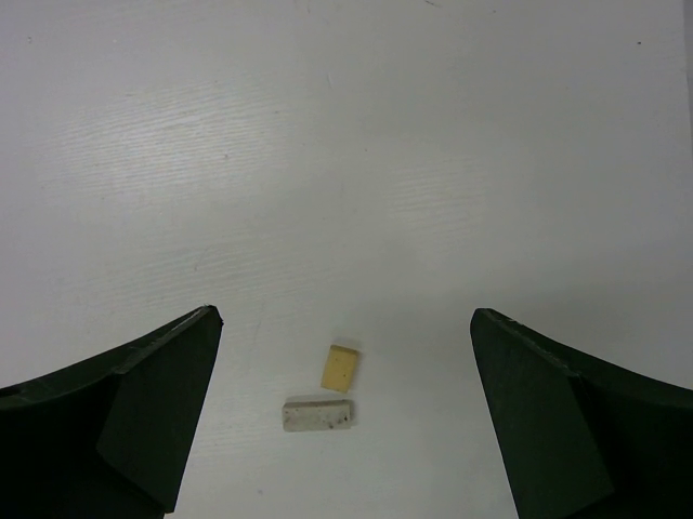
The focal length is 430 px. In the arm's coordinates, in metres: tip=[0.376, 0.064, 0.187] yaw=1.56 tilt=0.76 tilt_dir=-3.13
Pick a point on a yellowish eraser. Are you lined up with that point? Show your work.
Yellowish eraser: pixel (340, 367)
Going straight down, the gripper lands at: (353, 261)
Gap right in the image ≈ -0.010 m
Gap up in the image ≈ -0.080 m
Image right, in the arm's axes = (cos(yaw), sin(yaw)) = (cos(1.56), sin(1.56)) = (0.011, 1.000)
Image up, in the arm's axes = (-sin(yaw), cos(yaw)) = (-1.000, 0.011)
Move = gap right * image right + gap up * image up = -0.010 * (0.011, 1.000) + (-0.080) * (-1.000, 0.011) = (0.080, -0.011) m
Goal = tip + move = (0.376, 0.064) + (0.080, -0.011) = (0.456, 0.053) m
Length of the move = sqrt(0.080^2 + (-0.011)^2) = 0.081 m
Lined up (within 0.02 m)? 0.081 >= 0.02, so no
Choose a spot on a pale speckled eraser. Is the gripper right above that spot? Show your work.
Pale speckled eraser: pixel (330, 415)
Going straight down, the gripper lands at: (353, 261)
Gap right in the image ≈ -0.018 m
Gap up in the image ≈ -0.120 m
Image right, in the arm's axes = (cos(yaw), sin(yaw)) = (cos(1.56), sin(1.56)) = (0.011, 1.000)
Image up, in the arm's axes = (-sin(yaw), cos(yaw)) = (-1.000, 0.011)
Move = gap right * image right + gap up * image up = -0.018 * (0.011, 1.000) + (-0.120) * (-1.000, 0.011) = (0.120, -0.019) m
Goal = tip + move = (0.376, 0.064) + (0.120, -0.019) = (0.496, 0.045) m
Length of the move = sqrt(0.120^2 + (-0.019)^2) = 0.121 m
Lined up (within 0.02 m)? 0.121 >= 0.02, so no
